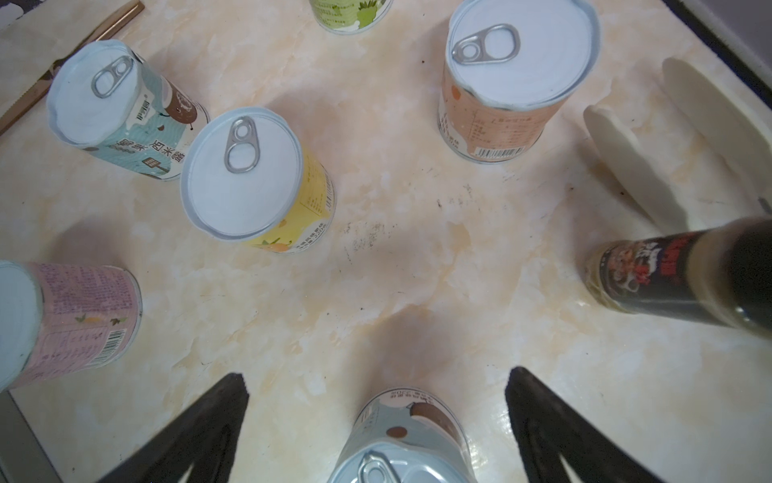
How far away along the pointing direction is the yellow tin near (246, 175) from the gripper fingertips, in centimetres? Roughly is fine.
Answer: About 9 cm
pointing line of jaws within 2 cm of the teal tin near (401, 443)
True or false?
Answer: False
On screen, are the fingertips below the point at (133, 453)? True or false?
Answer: False
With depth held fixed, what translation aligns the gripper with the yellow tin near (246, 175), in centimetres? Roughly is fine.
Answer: 7 cm left; 4 cm up
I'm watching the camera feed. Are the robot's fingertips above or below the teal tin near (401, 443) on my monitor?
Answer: Above
